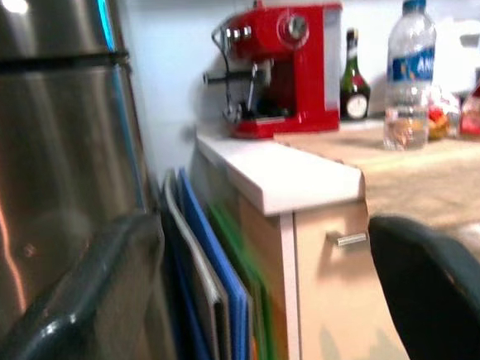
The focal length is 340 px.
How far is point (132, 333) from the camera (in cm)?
7.9
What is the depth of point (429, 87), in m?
0.494
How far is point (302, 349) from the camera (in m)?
0.513
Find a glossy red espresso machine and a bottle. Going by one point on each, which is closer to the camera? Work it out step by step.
Glossy red espresso machine: pixel (288, 45), depth ≈ 72.3 cm
Bottle: pixel (413, 36), depth ≈ 46.8 cm
Comparison: 46.8 < 72.3
Closer to the camera: bottle
